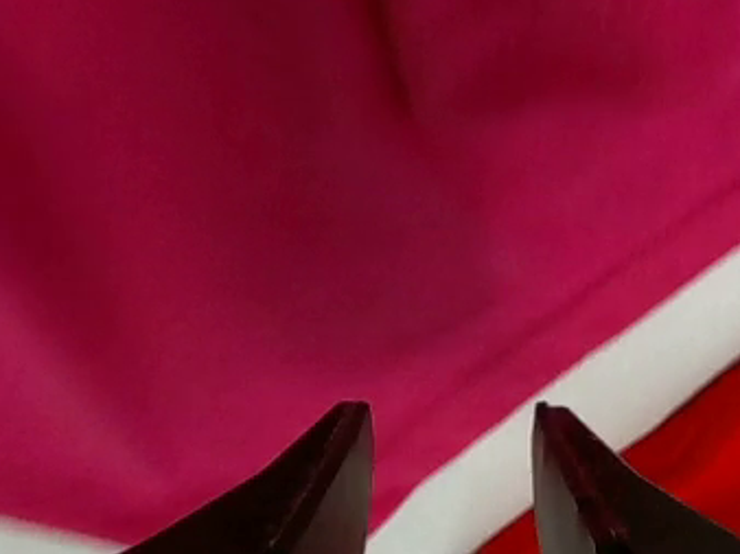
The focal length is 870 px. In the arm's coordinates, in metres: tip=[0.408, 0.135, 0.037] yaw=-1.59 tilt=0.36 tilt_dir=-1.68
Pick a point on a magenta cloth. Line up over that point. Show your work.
Magenta cloth: pixel (305, 101)
Spot straight below the gripper: (397, 298)
Error right in the image ≈ -0.011 m
Error up in the image ≈ 0.049 m
Image right, in the arm's axes = (cos(yaw), sin(yaw)) = (cos(-1.59), sin(-1.59)) = (-0.019, -1.000)
Image up, in the arm's axes = (-sin(yaw), cos(yaw)) = (1.000, -0.019)
Move = error right × image right + error up × image up = -0.011 × (-0.019, -1.000) + 0.049 × (1.000, -0.019) = (0.049, 0.010) m
Target = tip + move = (0.408, 0.135) + (0.049, 0.010) = (0.457, 0.145) m
Length of the move = √(0.049² + 0.010²) = 0.050 m
Lined up already (within 0.02 m)? 0.050 ≥ 0.02, so no
